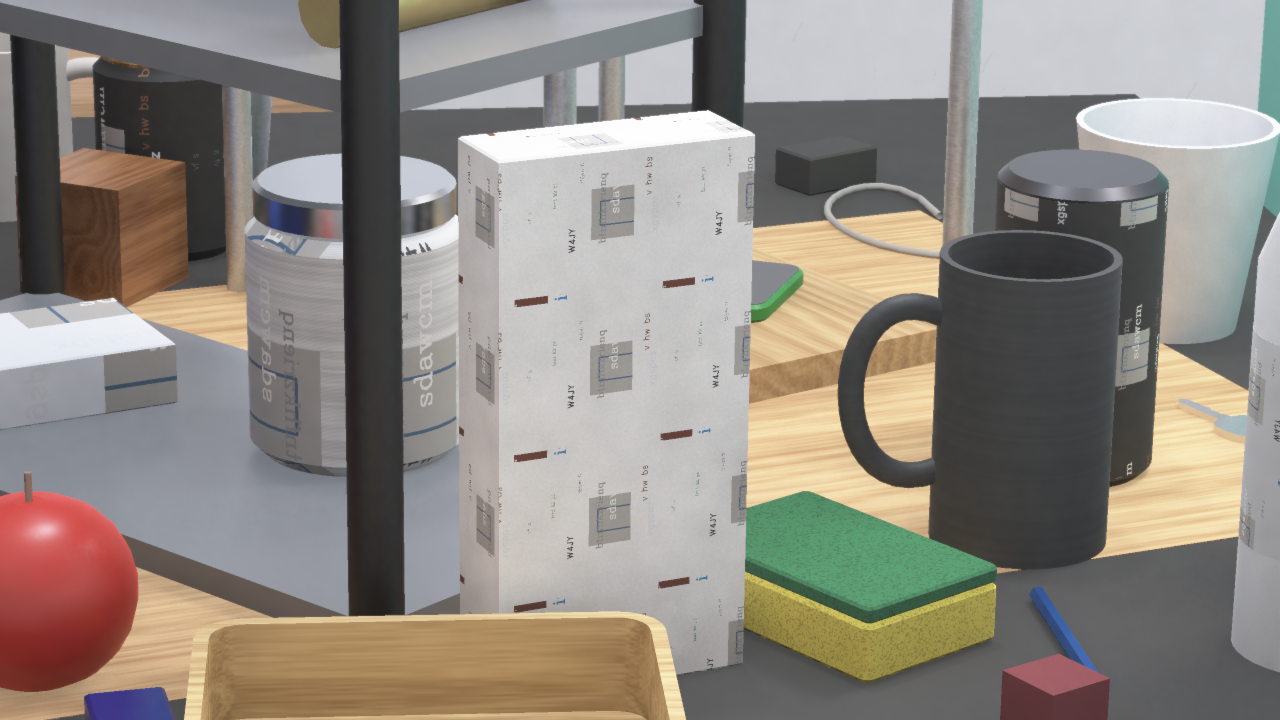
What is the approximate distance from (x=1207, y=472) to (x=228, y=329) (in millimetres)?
442

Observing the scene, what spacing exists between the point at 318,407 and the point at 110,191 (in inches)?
10.90

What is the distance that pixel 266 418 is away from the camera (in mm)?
1320

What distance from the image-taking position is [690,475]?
3.764 feet

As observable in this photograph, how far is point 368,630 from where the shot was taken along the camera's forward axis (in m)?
1.118

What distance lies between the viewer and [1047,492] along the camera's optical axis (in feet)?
4.122

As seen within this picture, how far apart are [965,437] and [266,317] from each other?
26.8 cm

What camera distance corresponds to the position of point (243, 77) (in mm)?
1157

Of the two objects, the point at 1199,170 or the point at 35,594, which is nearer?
the point at 35,594

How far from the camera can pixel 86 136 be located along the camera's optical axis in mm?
1847

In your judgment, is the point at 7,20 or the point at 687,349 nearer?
the point at 687,349

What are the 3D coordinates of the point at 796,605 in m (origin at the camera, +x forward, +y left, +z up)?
(1.180, -0.054, -0.084)

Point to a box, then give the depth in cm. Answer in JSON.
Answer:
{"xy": [608, 374], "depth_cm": 112.3}

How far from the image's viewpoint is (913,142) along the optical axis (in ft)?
6.091

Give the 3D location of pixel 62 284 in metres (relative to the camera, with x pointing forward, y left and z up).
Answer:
(1.542, 0.258, 0.034)

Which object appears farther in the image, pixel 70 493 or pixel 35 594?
pixel 70 493

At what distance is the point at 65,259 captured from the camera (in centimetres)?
156.0

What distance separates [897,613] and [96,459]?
0.346 m
